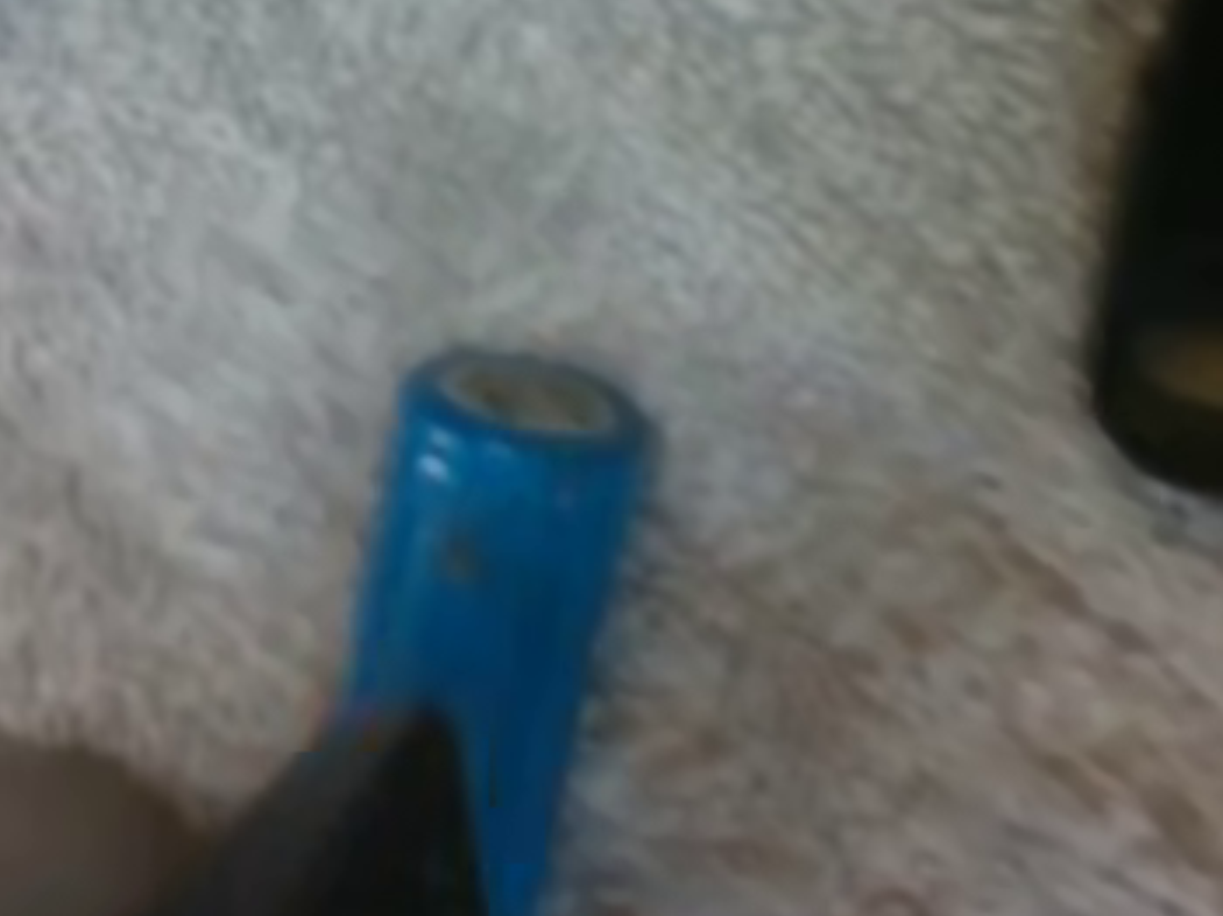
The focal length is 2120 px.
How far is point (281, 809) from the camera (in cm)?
9.3
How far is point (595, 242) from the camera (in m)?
0.157
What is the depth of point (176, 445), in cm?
16.6
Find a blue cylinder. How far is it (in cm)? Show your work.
Position in the image: (518, 452)
Edge pixels: (359, 628), (586, 683)
Size in pixels = √((586 - 359)² + (683 - 628)²) = 234 px
Physical size ≈ 1.7 cm
Distance = focal length · physical size / size in pixels = 2120 · 1.7 / 234 = 15.4 cm
